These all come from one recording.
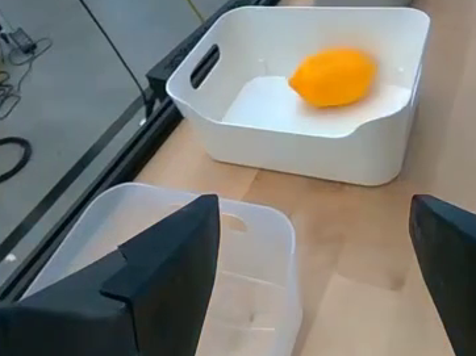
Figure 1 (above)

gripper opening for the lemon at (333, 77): 5.4 cm
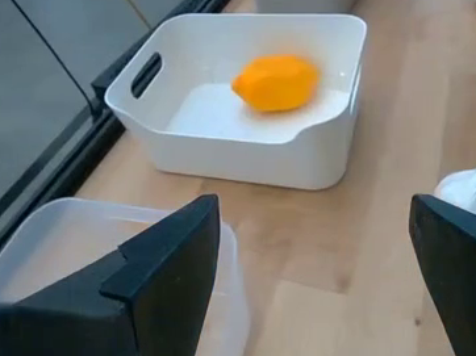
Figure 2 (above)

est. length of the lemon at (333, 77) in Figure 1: 8.2 cm
